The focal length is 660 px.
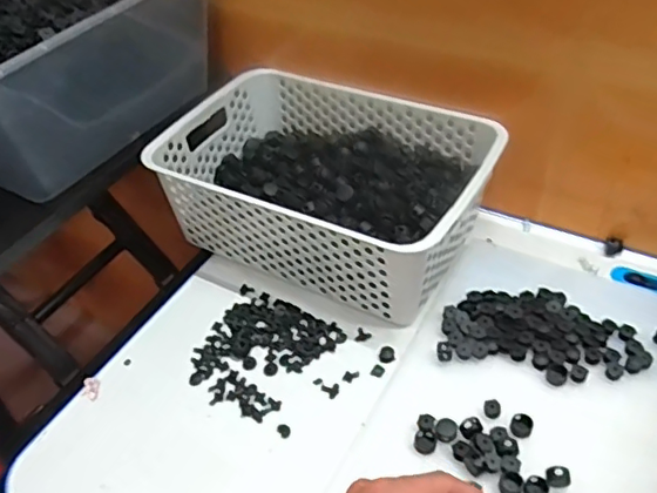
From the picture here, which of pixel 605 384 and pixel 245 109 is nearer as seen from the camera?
pixel 605 384

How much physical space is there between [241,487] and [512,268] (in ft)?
1.034

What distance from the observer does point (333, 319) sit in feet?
2.016

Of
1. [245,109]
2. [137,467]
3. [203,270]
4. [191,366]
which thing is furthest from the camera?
[245,109]

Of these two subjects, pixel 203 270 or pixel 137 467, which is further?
pixel 203 270

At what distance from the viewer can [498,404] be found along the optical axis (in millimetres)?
514

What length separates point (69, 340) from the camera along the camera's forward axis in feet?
4.965

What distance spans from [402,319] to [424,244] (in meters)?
0.108

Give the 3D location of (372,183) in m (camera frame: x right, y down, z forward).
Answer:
(0.041, -0.059, 0.615)

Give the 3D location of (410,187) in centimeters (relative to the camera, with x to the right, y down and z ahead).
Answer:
(7.3, -5.3, 59.0)

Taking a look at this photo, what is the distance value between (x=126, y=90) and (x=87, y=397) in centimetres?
30.7

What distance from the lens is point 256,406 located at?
1.808 feet

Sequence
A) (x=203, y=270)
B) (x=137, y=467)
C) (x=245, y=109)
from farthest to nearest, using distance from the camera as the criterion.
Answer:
(x=245, y=109), (x=203, y=270), (x=137, y=467)

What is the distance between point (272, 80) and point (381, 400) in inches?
15.58

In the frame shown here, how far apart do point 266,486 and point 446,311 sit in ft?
0.707

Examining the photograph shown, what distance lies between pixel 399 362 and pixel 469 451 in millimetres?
107

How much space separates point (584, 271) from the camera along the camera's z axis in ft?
2.083

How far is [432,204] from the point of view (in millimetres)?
595

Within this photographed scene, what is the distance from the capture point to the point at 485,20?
2.085ft

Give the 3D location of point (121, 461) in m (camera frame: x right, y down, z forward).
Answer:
(-0.166, 0.172, 0.525)

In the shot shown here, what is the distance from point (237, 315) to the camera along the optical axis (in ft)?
2.056

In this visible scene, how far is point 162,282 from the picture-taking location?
810 mm

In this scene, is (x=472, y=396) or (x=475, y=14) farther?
(x=475, y=14)
